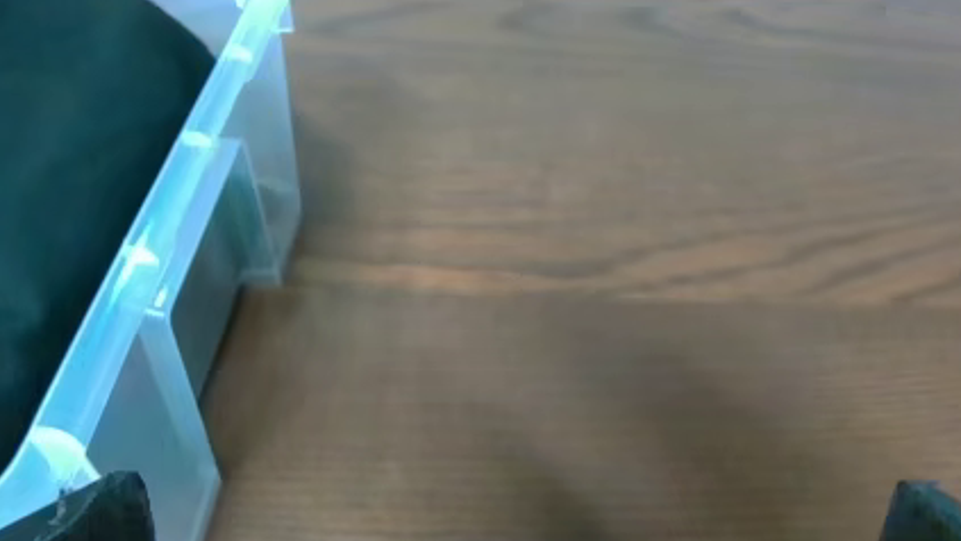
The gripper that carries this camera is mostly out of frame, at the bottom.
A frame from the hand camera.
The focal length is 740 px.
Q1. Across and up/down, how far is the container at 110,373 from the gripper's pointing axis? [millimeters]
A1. The gripper should go 99 mm left and 27 mm down.

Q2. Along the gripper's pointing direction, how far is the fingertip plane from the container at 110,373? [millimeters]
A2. Estimated 79 mm.

